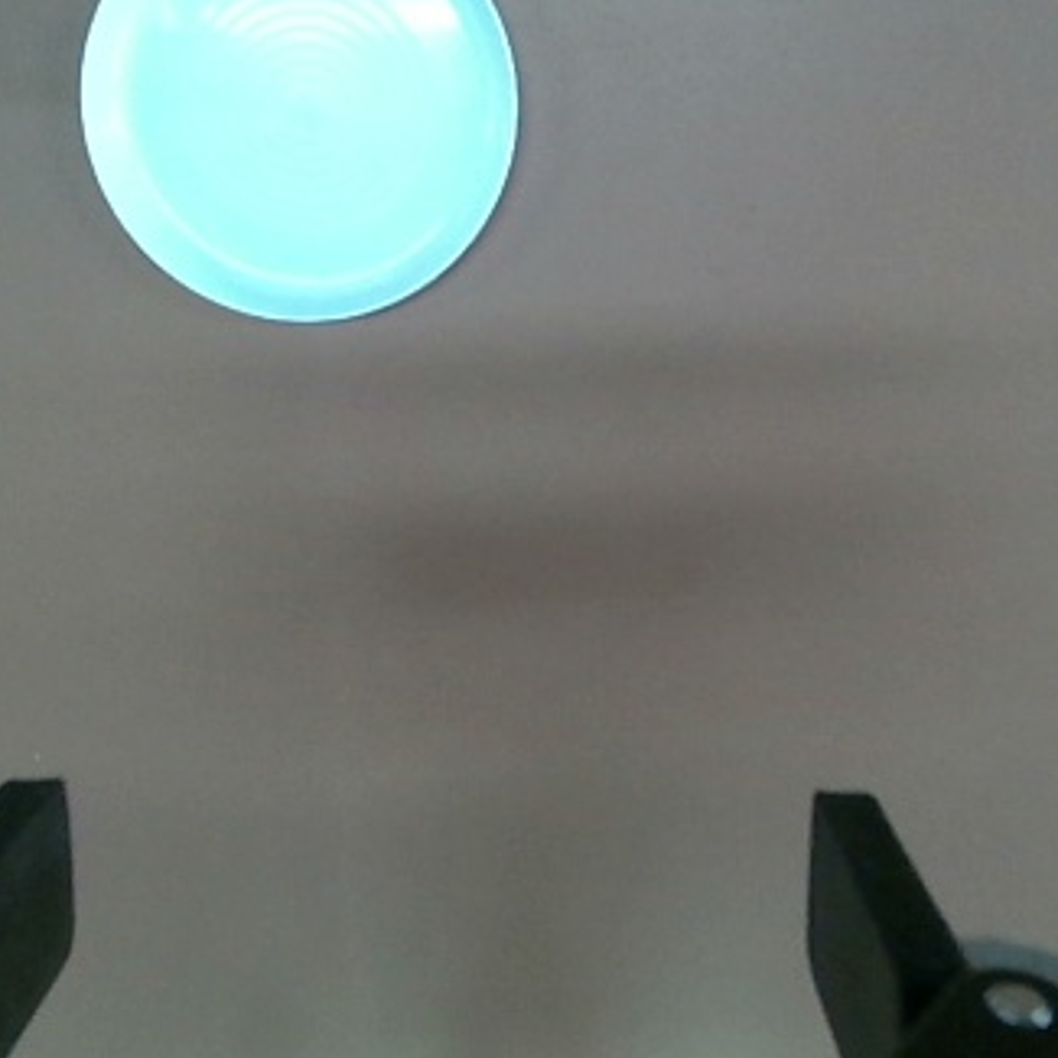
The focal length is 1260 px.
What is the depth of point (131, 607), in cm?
60.0
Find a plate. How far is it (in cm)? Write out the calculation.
Location: (301, 96)
Edges: (83, 100), (515, 100)
Apparent span = 515 - 83 = 432 px
True span ~ 18.7 cm
Depth = focal length * true span / apparent span = 1260 * 18.7 / 432 = 54.5 cm
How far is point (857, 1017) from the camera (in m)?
0.124
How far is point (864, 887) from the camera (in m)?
0.124
